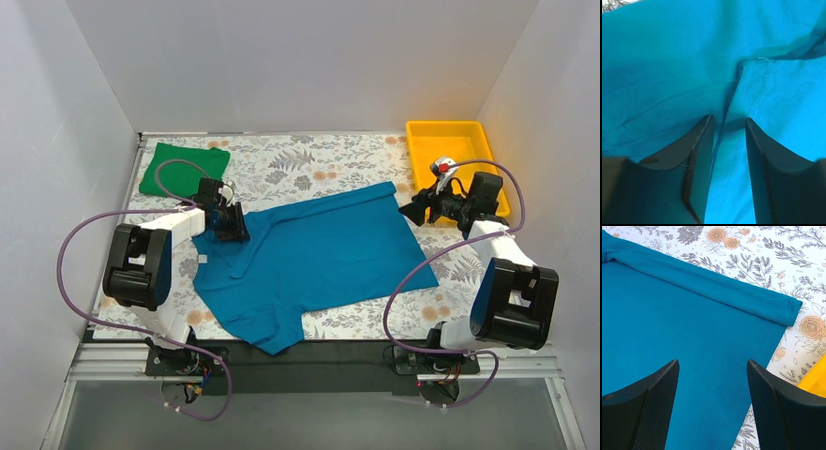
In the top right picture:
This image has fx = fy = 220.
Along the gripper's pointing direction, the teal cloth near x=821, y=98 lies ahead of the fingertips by 34 millimetres.
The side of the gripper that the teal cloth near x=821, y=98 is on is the right.
